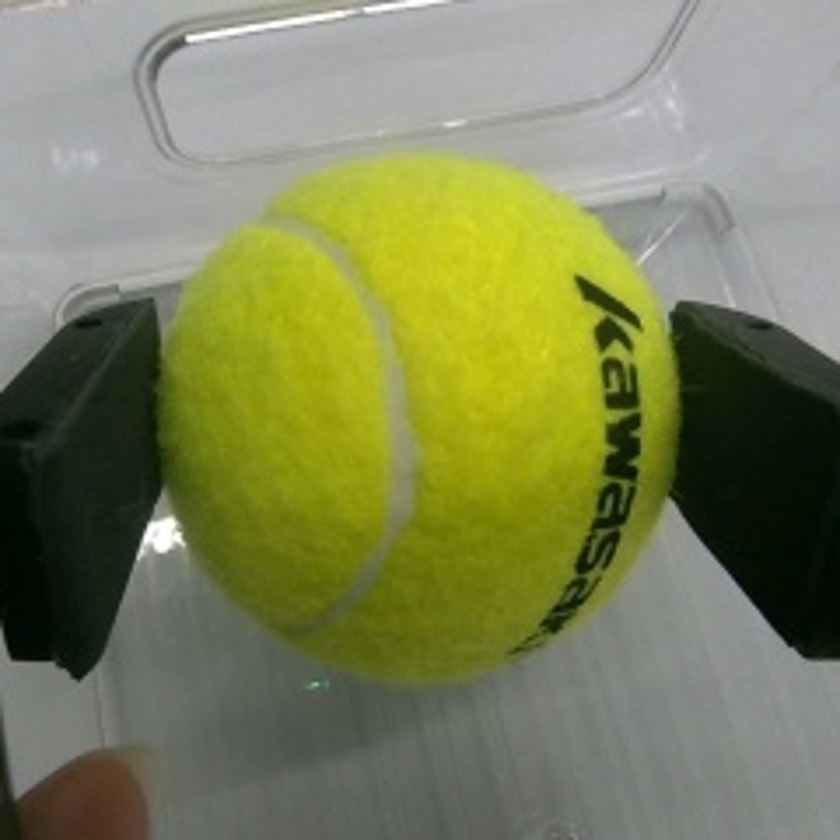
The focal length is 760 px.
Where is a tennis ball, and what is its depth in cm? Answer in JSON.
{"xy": [418, 383], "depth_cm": 6.7}
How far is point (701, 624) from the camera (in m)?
0.14
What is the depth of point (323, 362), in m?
0.07
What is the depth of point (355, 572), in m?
0.07
